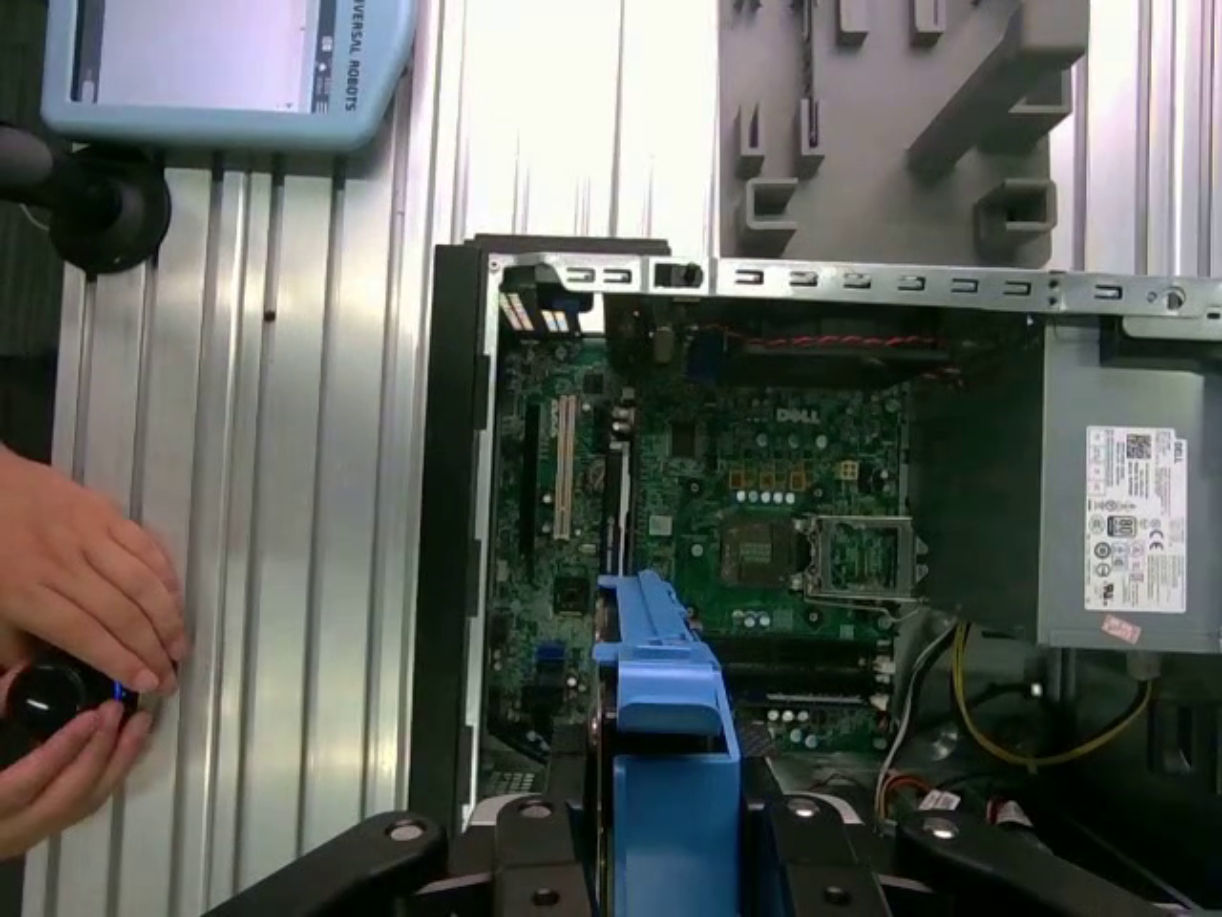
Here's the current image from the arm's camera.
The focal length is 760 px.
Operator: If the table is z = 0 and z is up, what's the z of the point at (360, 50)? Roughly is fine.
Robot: 40 mm
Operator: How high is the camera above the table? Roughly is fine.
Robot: 477 mm
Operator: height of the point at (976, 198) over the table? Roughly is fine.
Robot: 0 mm
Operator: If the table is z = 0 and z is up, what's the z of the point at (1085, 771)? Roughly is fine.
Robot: 40 mm
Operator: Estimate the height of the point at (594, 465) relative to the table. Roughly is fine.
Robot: 16 mm
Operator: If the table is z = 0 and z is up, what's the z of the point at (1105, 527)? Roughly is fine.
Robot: 151 mm
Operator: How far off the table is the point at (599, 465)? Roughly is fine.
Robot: 16 mm
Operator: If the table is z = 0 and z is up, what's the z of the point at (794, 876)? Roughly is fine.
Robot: 379 mm
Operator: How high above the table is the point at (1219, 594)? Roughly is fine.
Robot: 150 mm
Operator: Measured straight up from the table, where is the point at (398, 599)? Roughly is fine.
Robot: 0 mm
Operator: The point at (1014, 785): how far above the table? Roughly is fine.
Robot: 32 mm
